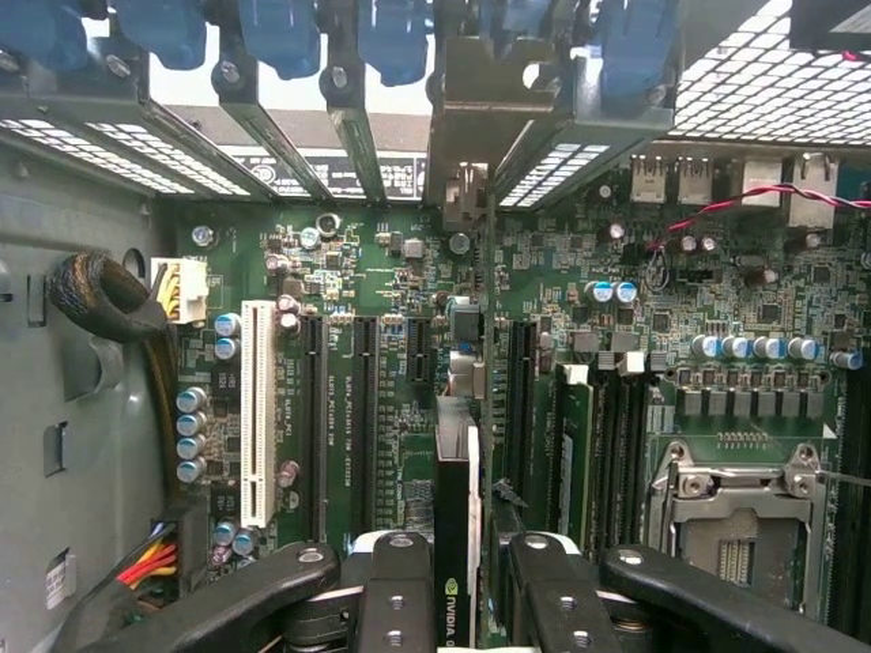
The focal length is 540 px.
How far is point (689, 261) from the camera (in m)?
0.214
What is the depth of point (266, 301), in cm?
20.1
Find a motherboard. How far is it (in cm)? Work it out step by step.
Position in the image: (663, 400)
Endpoints: (178, 407), (845, 394)
Size in the image = √((845 − 178)² + (407 − 394)²) = 667 px
True size ≈ 27.2 cm
Depth = focal length × true size / size in the image = 540 × 27.2 / 667 = 22.0 cm
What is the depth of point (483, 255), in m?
0.213
